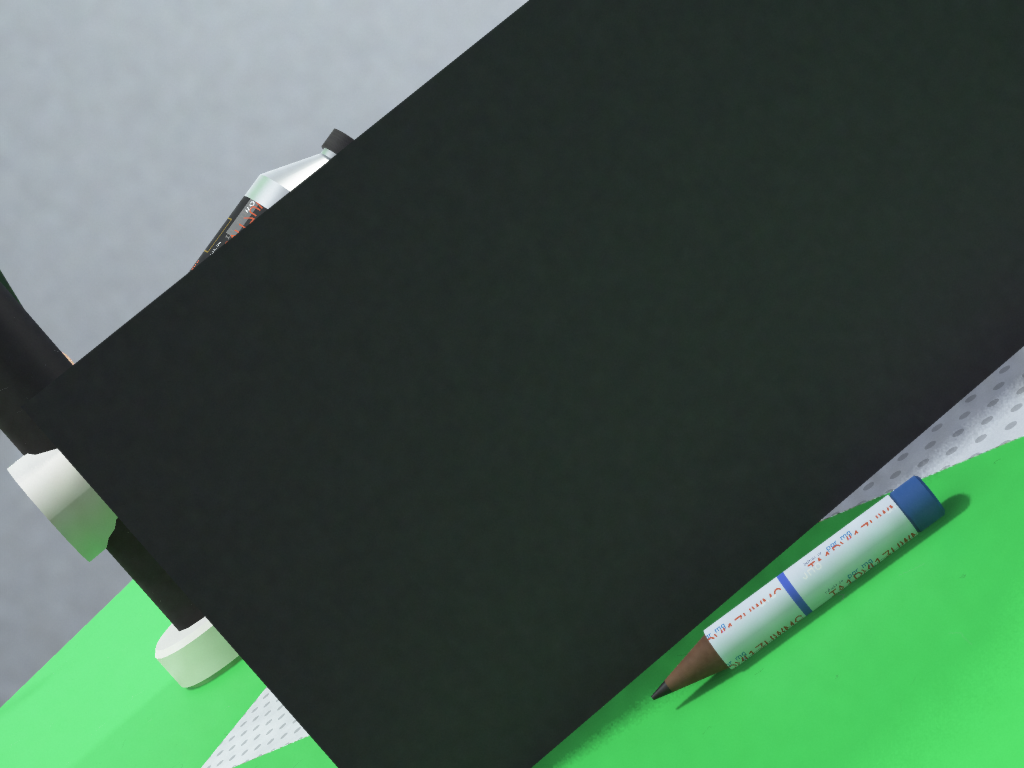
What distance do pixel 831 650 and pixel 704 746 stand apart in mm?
51

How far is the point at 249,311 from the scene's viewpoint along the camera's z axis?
545 mm

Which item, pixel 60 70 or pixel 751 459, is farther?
pixel 60 70

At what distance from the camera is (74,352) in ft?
13.027

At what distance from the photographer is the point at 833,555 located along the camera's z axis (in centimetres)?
52.3

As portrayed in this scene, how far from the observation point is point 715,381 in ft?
1.899

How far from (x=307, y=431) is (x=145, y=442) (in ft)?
0.185

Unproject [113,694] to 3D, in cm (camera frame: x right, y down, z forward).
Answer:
(-31.8, 24.8, 124.0)

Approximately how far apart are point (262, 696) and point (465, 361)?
1.420 feet

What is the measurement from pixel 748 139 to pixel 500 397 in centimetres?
13.2

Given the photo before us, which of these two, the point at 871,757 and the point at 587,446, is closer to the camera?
the point at 871,757

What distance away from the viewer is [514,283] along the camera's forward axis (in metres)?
0.562

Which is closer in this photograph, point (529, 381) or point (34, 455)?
point (529, 381)

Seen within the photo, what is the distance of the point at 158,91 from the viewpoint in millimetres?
3559

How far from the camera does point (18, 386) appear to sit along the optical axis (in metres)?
1.027

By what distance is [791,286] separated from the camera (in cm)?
58.1

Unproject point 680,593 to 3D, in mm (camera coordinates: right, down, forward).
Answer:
(63, 79, 583)

